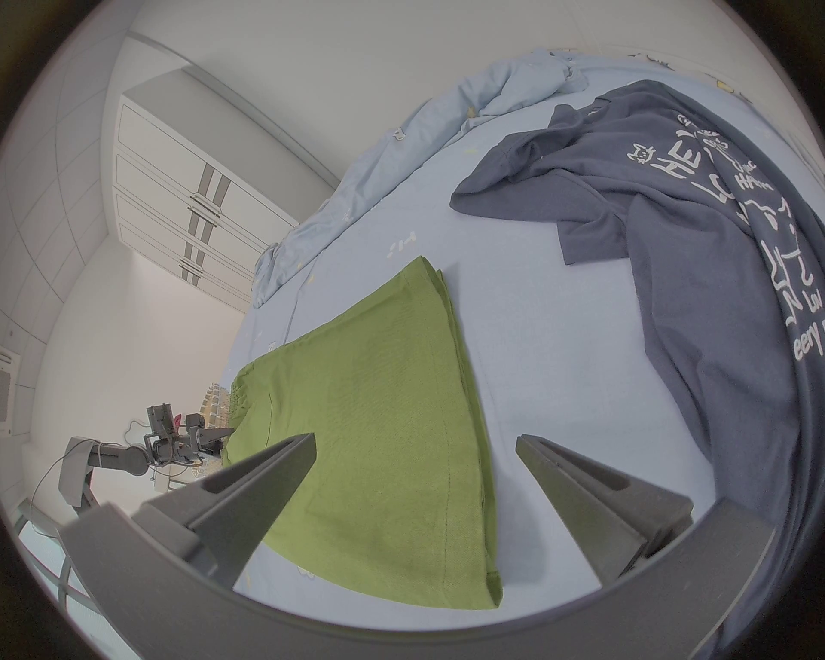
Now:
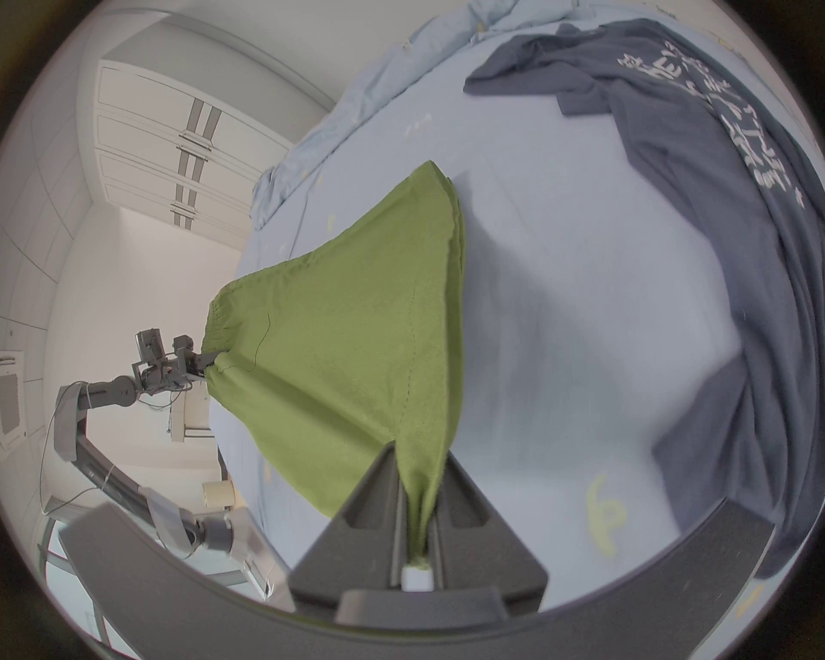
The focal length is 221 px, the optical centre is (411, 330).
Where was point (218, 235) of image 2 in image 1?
[222, 296]
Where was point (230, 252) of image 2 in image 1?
[233, 313]
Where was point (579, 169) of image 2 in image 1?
[579, 367]
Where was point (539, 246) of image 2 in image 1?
[514, 481]
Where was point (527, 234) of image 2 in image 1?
[503, 461]
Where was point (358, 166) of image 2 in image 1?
[343, 281]
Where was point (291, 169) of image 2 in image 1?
[289, 256]
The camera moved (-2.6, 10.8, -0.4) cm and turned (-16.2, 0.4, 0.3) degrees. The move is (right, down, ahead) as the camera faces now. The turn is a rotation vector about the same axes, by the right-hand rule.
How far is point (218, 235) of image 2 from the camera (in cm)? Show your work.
Match in image 1: (222, 296)
Lens distortion: too large to triangulate
Estimated depth ≈ 162.3 cm
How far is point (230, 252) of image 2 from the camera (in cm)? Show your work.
Match in image 1: (233, 313)
Lens distortion: too large to triangulate
Estimated depth ≈ 193.7 cm
